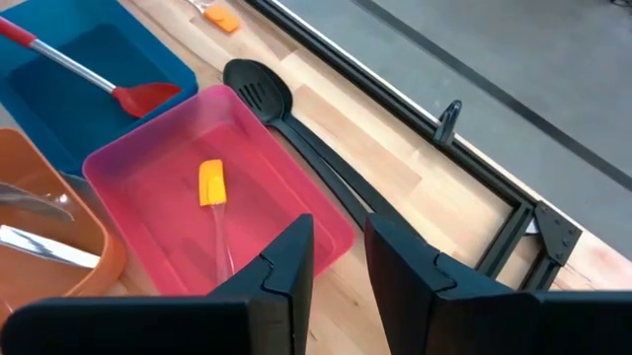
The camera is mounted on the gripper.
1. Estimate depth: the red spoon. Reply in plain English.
The scene depth at the red spoon is 16.9 inches.
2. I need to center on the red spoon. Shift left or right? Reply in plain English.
The red spoon lies to the gripper's left.
